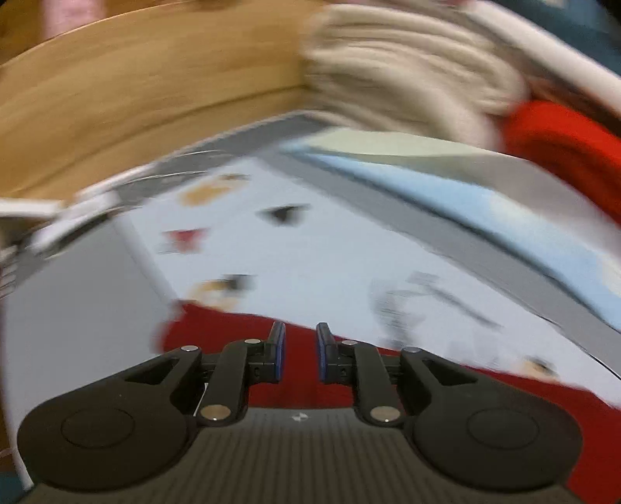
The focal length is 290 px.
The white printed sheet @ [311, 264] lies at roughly 39.5 cm from the camera.
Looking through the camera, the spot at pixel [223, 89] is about 67.4 cm away.
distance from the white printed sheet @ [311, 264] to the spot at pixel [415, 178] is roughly 28.3 cm
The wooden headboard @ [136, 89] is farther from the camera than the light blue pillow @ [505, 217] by 9.6 cm.
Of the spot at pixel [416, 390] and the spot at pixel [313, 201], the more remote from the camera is the spot at pixel [313, 201].
